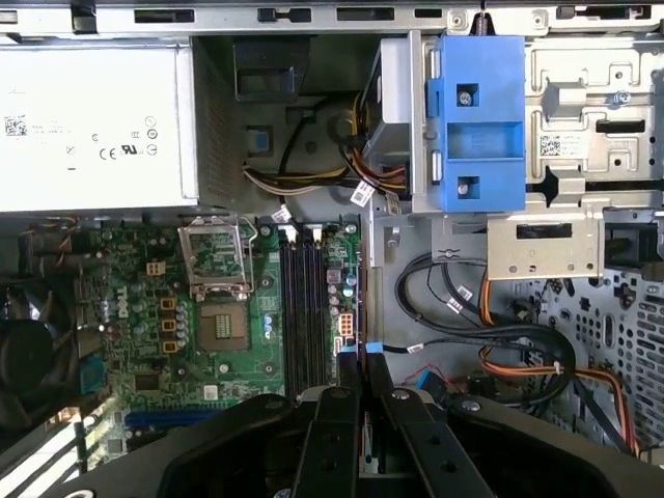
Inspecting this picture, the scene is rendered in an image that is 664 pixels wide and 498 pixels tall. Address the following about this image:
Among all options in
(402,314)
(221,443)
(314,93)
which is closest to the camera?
(221,443)

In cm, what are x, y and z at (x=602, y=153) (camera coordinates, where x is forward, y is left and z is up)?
(20.3, -13.5, 5.1)

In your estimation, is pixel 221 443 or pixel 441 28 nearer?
pixel 221 443

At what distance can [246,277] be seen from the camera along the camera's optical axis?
13.47 inches

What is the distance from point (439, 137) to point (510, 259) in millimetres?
71

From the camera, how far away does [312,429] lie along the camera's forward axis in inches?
3.79

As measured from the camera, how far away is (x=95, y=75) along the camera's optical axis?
0.639 feet

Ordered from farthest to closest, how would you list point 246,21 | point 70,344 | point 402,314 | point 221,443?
1. point 402,314
2. point 70,344
3. point 246,21
4. point 221,443

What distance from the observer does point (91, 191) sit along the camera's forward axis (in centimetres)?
19.9

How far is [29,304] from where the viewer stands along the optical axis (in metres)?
0.252

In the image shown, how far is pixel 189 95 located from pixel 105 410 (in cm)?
29.0

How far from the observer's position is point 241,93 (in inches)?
7.90

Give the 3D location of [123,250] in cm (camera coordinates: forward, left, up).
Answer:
(34.1, 17.5, 0.3)

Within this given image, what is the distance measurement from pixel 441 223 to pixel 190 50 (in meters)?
0.200

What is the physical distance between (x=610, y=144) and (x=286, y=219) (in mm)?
232

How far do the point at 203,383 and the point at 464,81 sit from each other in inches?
11.99

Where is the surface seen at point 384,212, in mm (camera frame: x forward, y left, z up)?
(350, -44, 36)

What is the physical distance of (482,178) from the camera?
193 millimetres

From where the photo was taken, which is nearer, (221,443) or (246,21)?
(221,443)

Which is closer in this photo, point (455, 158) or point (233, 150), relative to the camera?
point (455, 158)

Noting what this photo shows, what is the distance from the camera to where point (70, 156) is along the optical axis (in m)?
0.197

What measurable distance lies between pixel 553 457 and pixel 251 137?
12.53 inches

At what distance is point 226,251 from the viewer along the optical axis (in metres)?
0.344
